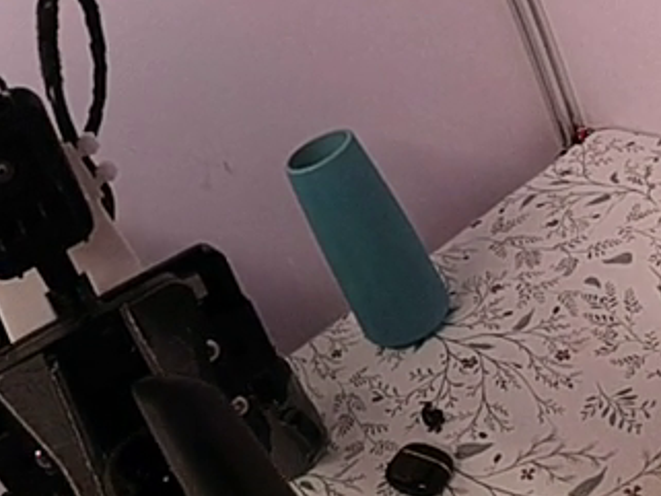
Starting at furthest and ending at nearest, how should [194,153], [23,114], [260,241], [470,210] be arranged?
[470,210]
[260,241]
[194,153]
[23,114]

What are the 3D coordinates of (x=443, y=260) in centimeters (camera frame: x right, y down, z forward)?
(13.0, 1.4, 80.4)

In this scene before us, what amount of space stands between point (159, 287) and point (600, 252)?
57.6cm

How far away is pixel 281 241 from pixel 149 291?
24.24 inches

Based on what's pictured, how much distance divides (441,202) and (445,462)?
1.419 feet

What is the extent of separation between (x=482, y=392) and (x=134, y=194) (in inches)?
16.28

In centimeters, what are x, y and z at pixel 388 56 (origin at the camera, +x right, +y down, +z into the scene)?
(6.9, -22.7, 81.2)

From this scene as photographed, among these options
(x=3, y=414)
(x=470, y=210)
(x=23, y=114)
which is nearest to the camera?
(x=23, y=114)

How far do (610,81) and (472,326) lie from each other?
385 mm

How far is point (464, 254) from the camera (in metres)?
0.795

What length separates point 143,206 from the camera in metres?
0.743

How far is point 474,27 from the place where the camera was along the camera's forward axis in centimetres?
85.1

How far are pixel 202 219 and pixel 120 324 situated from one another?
581mm

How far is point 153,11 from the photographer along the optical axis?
691mm

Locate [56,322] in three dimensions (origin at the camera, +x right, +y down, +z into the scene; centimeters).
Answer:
(-8.5, 2.3, 20.7)

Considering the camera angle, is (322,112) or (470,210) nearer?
(322,112)

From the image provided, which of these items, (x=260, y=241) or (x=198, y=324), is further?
(x=260, y=241)

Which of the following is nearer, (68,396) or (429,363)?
(68,396)

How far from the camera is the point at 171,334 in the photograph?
19.0 cm

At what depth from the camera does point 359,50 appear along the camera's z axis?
79.5 cm

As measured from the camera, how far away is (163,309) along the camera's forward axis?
0.196 metres

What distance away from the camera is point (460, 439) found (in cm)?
56.5

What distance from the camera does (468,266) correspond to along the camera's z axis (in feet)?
2.527
